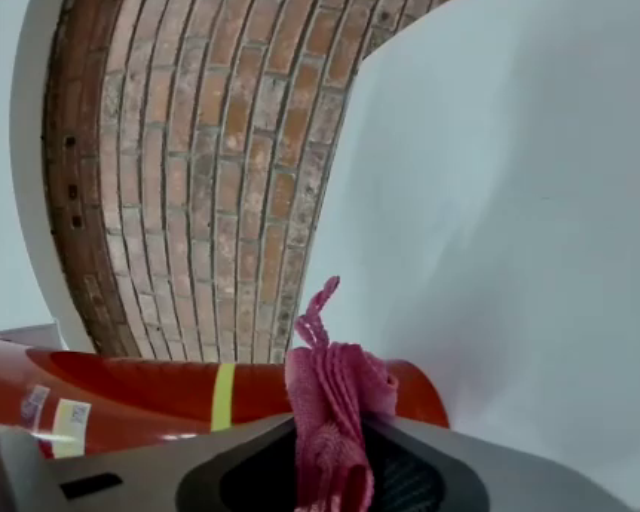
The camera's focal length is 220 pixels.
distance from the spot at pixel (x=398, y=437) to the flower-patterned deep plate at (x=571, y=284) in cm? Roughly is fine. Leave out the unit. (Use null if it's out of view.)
null

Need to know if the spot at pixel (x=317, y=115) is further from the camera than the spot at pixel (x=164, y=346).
no

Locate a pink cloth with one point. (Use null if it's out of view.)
(x=328, y=416)

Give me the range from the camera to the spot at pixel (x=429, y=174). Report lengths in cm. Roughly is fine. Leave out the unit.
19

